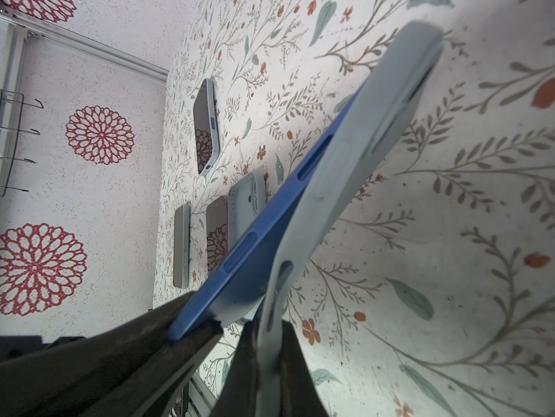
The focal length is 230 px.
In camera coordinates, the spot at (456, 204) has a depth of 11.4 cm.
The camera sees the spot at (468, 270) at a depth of 10.9 cm.
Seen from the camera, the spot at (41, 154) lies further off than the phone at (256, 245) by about 51.7 cm.
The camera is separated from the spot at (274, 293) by 7.4 cm.
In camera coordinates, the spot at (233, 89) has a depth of 32.8 cm.
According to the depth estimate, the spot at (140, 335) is 8.4 cm from the camera.
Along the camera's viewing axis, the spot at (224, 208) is 29.6 cm out.
